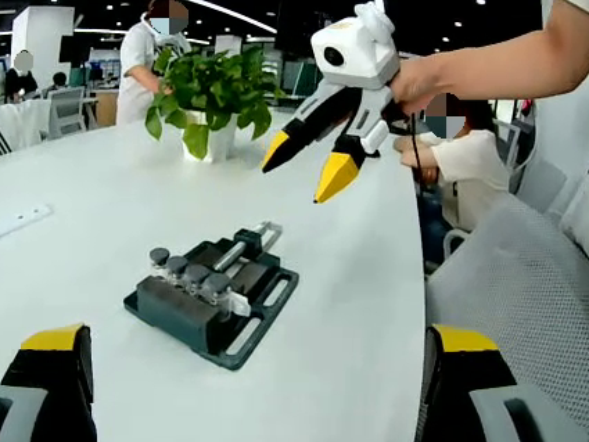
<question>Is the spot at pixel (362, 239) in front of the spot at pixel (140, 326), as seen from the camera? True or false?</question>
<answer>False.</answer>
<question>how far is the spot at pixel (90, 180) from the spot at pixel (148, 182) in real life</question>
<answer>About 13.8cm.</answer>
<question>From where this photo was taken, how far away is the spot at pixel (137, 175)?</question>
<answer>About 57.8cm.</answer>
<question>In terms of distance to the camera, which is greater: the spot at pixel (148, 182) or the spot at pixel (451, 198)?</question>
<answer>The spot at pixel (451, 198).</answer>
<question>How far is the spot at pixel (451, 198) located from the spot at pixel (137, 175)?</question>
<answer>About 109.1cm.</answer>
<question>Estimate the camera's range to the spot at pixel (90, 180).</question>
<answer>About 51.5cm.</answer>
<question>Distance of the spot at pixel (330, 38) from the lens?</question>
<answer>About 24.3cm.</answer>
